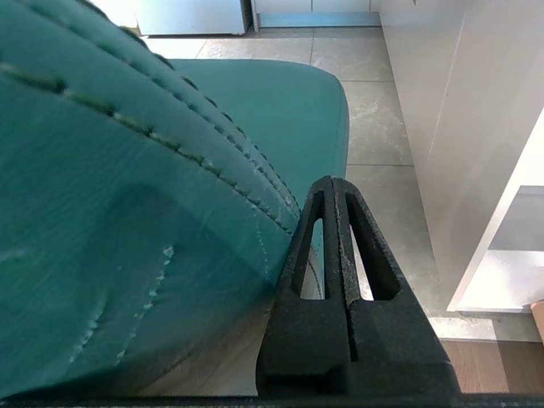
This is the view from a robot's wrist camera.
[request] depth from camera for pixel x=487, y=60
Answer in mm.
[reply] 608 millimetres
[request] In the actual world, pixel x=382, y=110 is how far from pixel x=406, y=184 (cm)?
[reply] 43.2 centimetres
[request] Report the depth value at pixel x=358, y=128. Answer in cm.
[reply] 134.7 centimetres
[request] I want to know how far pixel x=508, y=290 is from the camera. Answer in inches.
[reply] 28.1 inches
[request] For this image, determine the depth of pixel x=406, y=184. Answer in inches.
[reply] 44.5 inches
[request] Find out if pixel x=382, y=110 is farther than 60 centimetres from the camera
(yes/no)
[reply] yes
